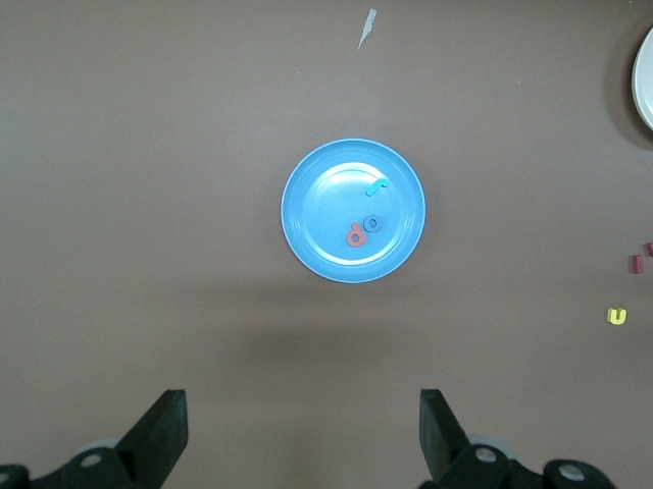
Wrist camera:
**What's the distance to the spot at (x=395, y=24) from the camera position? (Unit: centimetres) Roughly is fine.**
54 centimetres

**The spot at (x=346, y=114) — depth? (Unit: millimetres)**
549 millimetres

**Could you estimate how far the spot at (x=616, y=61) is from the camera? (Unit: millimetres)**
552 millimetres

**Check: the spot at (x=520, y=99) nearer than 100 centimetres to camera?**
Yes

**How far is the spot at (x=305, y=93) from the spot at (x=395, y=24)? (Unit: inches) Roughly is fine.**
6 inches

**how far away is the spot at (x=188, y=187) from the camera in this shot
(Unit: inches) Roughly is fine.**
22 inches

